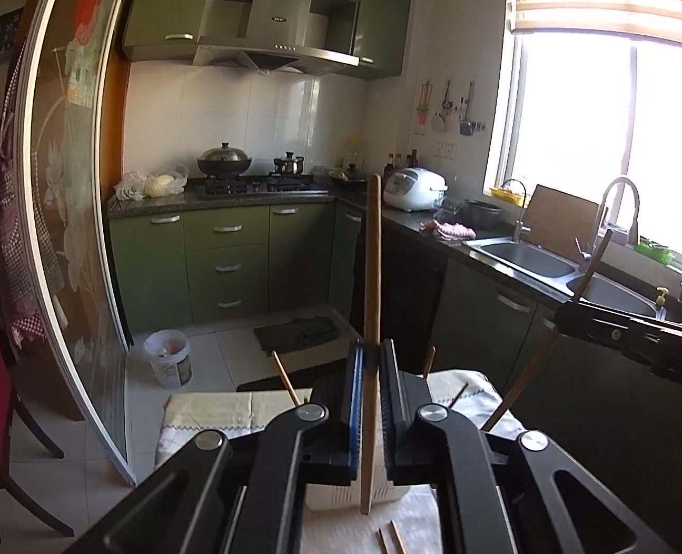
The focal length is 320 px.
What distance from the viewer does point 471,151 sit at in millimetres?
1600

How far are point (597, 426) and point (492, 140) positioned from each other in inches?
56.50

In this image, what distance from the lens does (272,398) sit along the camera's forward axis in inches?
20.36

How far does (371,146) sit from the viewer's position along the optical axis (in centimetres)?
220.6

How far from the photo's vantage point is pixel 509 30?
1.209 metres

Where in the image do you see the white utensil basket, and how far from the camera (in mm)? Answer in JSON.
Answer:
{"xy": [341, 497], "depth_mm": 321}

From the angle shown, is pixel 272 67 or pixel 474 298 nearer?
pixel 474 298

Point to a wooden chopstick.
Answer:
[372, 295]

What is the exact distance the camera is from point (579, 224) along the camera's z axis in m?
1.086

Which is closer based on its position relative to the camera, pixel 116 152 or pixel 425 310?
pixel 425 310

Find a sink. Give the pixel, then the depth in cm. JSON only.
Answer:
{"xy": [530, 258], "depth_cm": 119.4}

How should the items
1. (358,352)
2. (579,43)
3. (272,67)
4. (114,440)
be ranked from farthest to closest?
(272,67), (579,43), (114,440), (358,352)

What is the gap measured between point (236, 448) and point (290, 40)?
2.035m

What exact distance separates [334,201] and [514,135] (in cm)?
109.0

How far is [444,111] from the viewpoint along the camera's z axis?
1.696 meters

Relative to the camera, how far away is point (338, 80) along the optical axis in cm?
206.0

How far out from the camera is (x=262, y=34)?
1424 millimetres

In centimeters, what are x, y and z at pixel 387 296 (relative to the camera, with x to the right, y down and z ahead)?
(22.2, 9.1, 152.8)

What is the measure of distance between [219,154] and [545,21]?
191.9 centimetres

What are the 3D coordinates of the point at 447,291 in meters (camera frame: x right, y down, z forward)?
(0.403, 0.056, 1.187)
